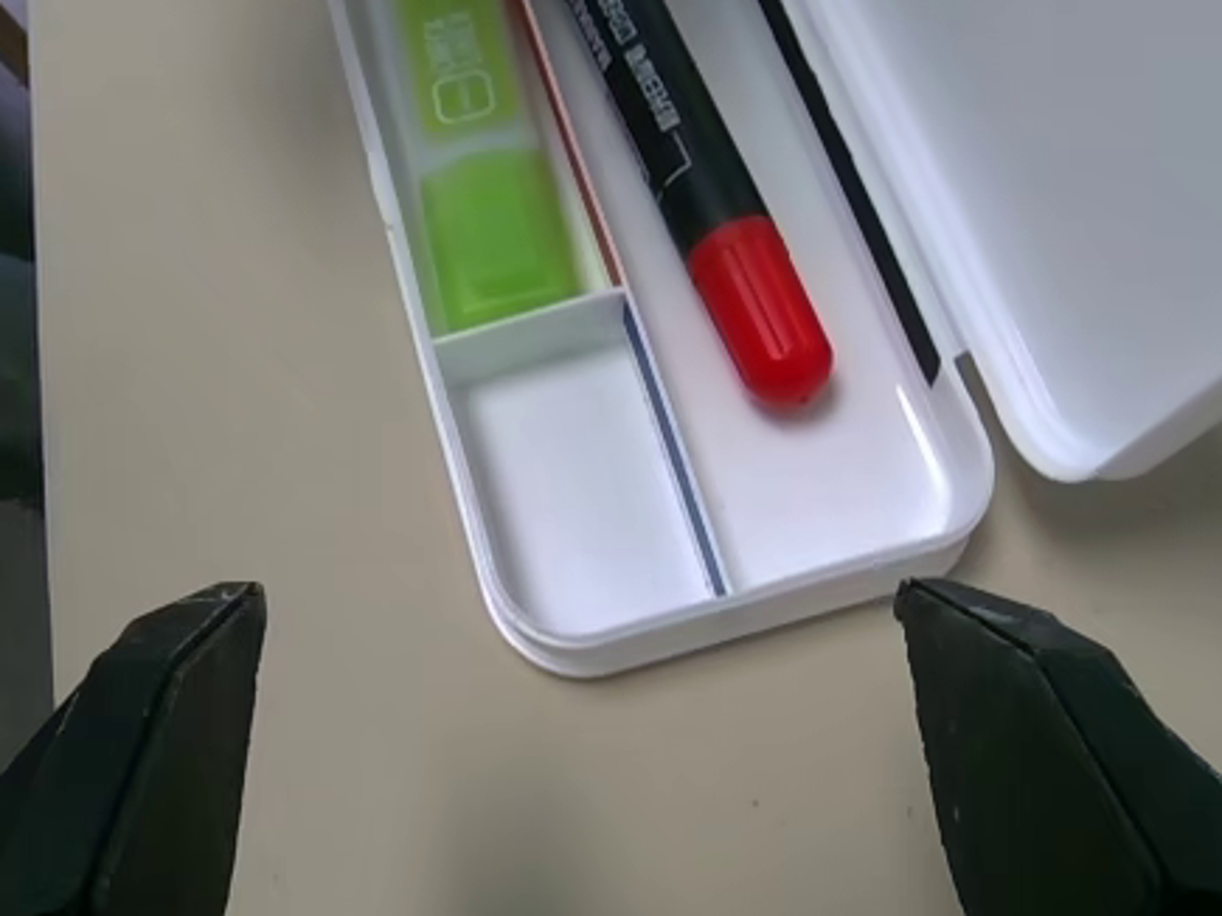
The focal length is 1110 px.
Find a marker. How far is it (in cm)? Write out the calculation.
Pixel: (723, 229)
Endpoints: (640, 163), (723, 122)
Apparent size = sqrt((723 - 640)**2 + (163 - 122)**2) = 93 px
True size ~ 1.7 cm
Depth = focal length * true size / apparent size = 1110 * 1.7 / 93 = 20.3 cm
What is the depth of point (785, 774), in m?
0.178
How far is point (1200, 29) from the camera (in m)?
0.137
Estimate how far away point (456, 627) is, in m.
0.192
